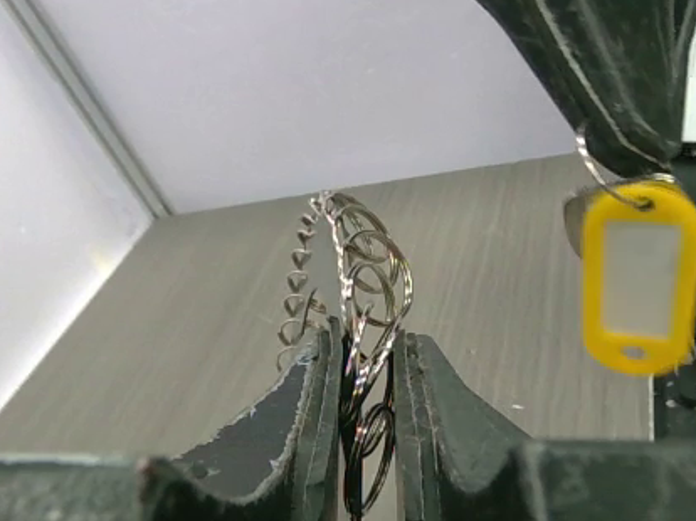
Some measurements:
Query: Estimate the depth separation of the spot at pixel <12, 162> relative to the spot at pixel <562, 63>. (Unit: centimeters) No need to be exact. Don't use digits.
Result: Seventy-two centimetres.
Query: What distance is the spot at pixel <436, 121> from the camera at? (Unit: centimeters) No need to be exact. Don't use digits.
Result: Seventy-nine centimetres.
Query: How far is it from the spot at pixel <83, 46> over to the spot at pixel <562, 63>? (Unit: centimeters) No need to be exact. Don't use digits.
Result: Eighty-nine centimetres.
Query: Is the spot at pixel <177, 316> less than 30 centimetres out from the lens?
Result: No.
